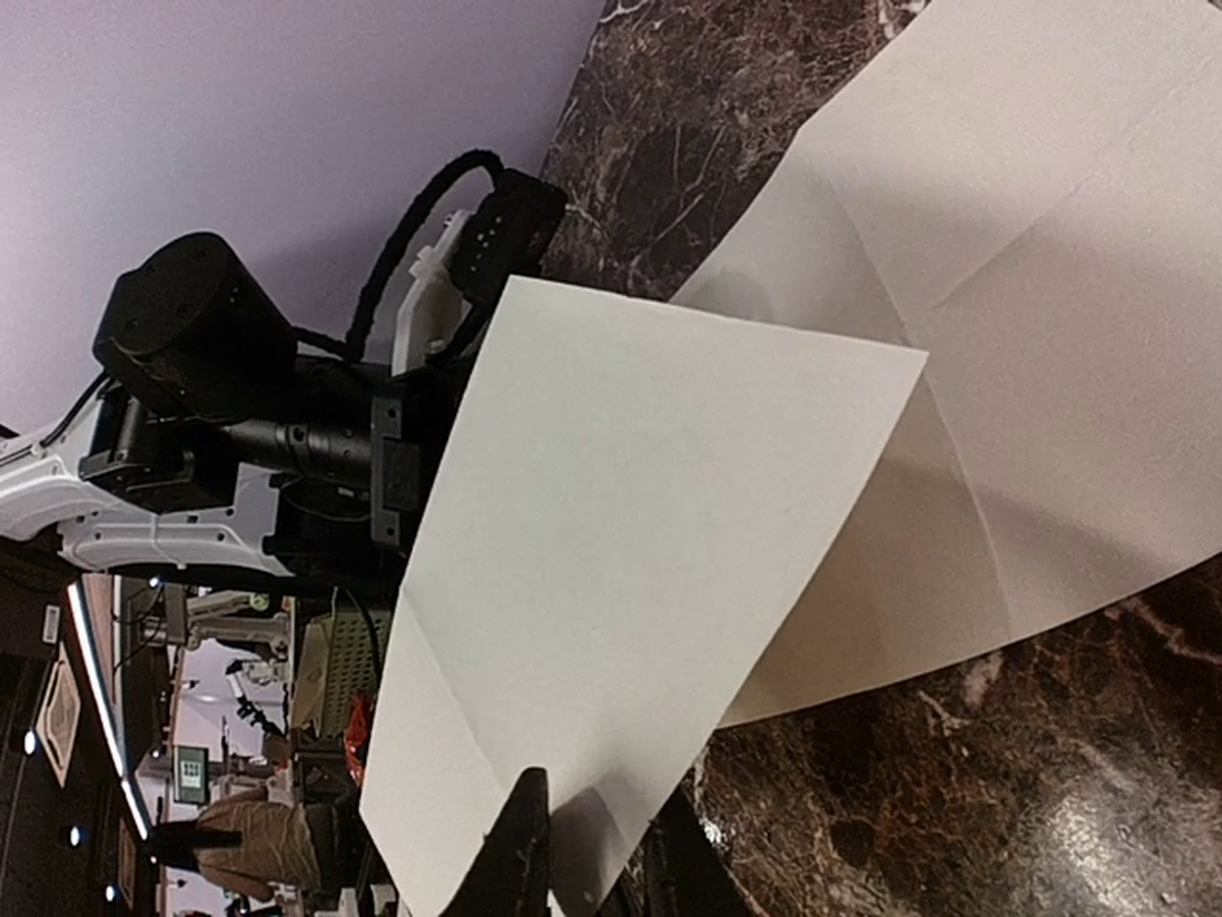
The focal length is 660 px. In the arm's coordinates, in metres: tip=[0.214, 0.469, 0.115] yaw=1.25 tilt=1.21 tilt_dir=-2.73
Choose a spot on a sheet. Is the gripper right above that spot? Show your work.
Sheet: pixel (655, 535)
Going straight down, the gripper lands at: (954, 723)
Gap right in the picture ≈ 0.006 m (measured parallel to the ground, though from here the point appears left of the landing spot)
Gap up in the picture ≈ 0.041 m
Picture right, in the arm's axes = (cos(yaw), sin(yaw)) = (cos(1.25), sin(1.25)) = (0.315, 0.949)
Picture up, in the arm's axes = (-sin(yaw), cos(yaw)) = (-0.949, 0.315)
Move = gap right * picture right + gap up * picture up = 0.006 * (0.315, 0.949) + 0.041 * (-0.949, 0.315) = (-0.037, 0.019) m
Target = tip + move = (0.214, 0.469) + (-0.037, 0.019) = (0.177, 0.488) m
Distance to move = sqrt((-0.037)^2 + 0.019^2) = 0.042 m
Lined up (within 0.02 m)? 0.042 >= 0.02, so no
